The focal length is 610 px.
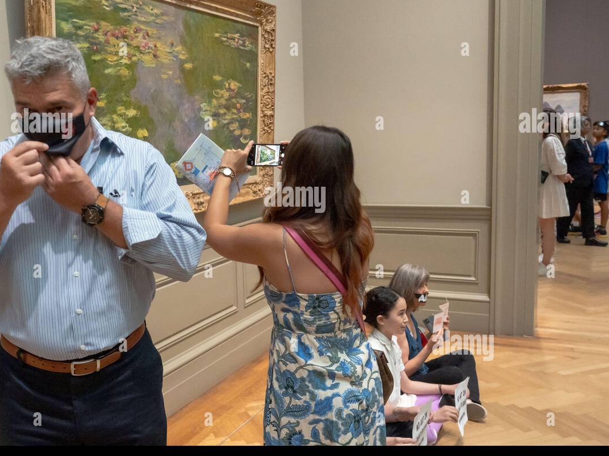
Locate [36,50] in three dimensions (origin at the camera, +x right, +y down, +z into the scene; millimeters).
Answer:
(-682, -452, 1546)

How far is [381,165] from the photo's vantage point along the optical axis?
5759 mm

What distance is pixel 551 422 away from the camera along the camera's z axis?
12.6ft

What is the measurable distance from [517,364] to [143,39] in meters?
3.63

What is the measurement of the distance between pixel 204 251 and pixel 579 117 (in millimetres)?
7295

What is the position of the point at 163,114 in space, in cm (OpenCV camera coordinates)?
(-86, -70, 374)

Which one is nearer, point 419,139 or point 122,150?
point 122,150

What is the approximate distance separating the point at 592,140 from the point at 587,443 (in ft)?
33.7

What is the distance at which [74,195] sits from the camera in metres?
1.54

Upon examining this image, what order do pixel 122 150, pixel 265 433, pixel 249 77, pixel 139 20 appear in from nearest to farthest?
pixel 122 150 < pixel 265 433 < pixel 139 20 < pixel 249 77

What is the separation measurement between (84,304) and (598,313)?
5.60 metres

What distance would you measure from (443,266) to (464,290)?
29cm

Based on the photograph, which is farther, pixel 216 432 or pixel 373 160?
pixel 373 160

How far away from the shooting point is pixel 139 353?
1821 millimetres

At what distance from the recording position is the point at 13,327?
168 centimetres

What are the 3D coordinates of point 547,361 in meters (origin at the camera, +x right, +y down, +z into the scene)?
(1.92, 1.06, 4.89)

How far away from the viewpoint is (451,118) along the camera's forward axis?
5438 mm

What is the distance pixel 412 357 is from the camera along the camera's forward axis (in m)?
3.84

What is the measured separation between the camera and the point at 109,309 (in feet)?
5.60

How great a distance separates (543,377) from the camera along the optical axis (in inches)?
180

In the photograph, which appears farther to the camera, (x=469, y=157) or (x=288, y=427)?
(x=469, y=157)

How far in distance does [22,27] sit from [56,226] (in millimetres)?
1597

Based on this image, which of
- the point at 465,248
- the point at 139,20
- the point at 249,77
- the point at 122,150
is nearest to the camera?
the point at 122,150
